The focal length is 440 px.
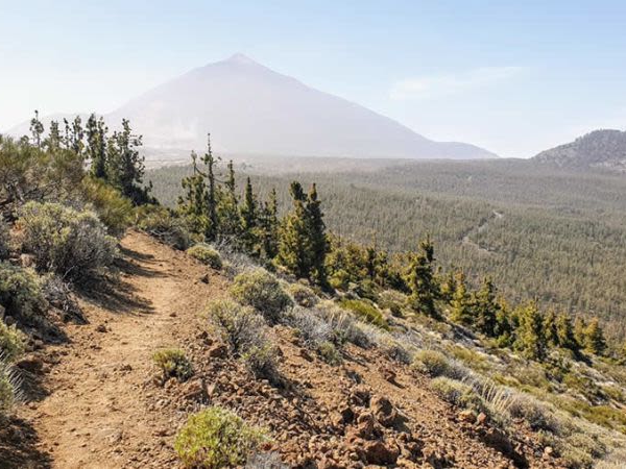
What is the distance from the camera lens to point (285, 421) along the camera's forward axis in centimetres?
547

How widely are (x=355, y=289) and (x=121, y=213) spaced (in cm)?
2756

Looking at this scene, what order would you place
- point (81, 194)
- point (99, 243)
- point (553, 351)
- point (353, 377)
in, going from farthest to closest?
point (553, 351)
point (81, 194)
point (99, 243)
point (353, 377)

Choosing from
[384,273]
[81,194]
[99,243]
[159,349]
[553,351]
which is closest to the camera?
[159,349]

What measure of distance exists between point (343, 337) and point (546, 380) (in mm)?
24287

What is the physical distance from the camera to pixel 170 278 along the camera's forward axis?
12.6m

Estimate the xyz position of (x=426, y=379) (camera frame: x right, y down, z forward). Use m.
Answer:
(2.66, 3.43, 10.45)

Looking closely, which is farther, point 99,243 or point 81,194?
point 81,194

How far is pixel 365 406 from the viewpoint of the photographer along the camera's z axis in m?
6.98

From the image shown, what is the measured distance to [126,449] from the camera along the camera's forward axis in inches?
169

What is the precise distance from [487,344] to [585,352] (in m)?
21.6

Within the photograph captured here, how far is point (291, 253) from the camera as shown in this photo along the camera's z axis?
37.5m

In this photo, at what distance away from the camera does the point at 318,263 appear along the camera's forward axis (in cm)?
3708

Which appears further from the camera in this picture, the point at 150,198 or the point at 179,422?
the point at 150,198

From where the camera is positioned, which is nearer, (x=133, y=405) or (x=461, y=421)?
(x=133, y=405)

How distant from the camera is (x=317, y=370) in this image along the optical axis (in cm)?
777

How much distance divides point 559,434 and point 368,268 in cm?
4472

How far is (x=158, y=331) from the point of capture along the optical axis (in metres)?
7.55

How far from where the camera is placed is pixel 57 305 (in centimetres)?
764

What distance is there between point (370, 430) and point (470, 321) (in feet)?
143

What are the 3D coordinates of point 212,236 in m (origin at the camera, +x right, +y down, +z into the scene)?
(-8.68, 0.15, 37.84)

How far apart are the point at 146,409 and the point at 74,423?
2.39 ft

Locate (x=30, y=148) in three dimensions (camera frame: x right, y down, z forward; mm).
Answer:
(-8834, -2688, 13653)
